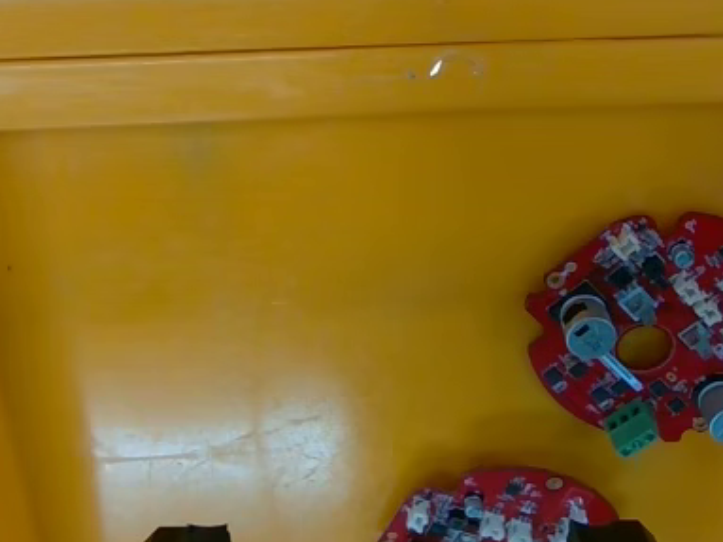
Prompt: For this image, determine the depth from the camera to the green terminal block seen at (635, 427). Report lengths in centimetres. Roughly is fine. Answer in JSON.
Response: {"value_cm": 26}

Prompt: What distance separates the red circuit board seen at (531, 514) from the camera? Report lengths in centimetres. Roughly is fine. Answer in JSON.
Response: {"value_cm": 27}

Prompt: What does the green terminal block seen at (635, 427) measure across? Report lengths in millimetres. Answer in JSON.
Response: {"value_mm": 17}

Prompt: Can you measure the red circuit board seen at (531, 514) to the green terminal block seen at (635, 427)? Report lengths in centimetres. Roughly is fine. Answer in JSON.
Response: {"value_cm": 5}

